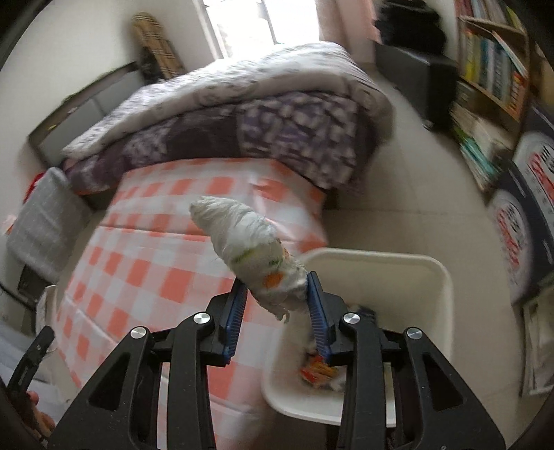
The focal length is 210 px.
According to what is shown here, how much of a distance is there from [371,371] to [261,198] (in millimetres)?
370

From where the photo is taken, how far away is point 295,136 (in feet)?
1.471

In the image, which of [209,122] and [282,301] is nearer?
[282,301]

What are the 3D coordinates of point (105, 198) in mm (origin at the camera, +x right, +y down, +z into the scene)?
(-1059, -175, 993)

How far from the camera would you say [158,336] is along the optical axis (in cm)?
6.9

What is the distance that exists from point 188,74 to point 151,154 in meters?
1.518

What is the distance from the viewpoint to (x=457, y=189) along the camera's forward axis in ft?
1.956

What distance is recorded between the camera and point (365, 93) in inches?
16.60

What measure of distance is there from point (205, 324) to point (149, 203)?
508mm

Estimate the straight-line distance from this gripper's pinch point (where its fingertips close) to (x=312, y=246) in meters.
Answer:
0.214

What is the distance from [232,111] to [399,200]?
58.7 cm

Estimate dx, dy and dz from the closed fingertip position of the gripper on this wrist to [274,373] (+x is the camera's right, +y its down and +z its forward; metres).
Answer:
(-0.004, 0.139, 0.083)

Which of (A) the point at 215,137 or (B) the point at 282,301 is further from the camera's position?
(A) the point at 215,137

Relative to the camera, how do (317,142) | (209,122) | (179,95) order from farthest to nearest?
1. (179,95)
2. (209,122)
3. (317,142)

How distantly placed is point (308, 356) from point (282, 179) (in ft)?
1.259

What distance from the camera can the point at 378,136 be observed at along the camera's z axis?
472 millimetres

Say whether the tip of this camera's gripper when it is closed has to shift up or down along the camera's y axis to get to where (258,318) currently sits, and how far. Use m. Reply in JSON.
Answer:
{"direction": "down", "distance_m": 0.082}

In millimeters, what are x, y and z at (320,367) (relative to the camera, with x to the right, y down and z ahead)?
(82, 267, 337)

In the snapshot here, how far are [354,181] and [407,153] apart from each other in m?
0.530

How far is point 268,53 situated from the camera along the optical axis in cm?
101.8

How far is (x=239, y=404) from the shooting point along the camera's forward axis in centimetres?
19.2

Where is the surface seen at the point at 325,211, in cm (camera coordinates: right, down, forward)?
(15.6, -5.0, 68.1)

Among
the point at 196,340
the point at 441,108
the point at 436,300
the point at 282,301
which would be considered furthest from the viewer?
the point at 441,108

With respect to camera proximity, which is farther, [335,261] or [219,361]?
[335,261]

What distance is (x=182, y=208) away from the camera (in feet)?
1.384

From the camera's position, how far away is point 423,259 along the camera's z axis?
0.806 feet

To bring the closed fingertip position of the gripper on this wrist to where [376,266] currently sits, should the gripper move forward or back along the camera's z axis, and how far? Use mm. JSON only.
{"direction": "forward", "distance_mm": 147}
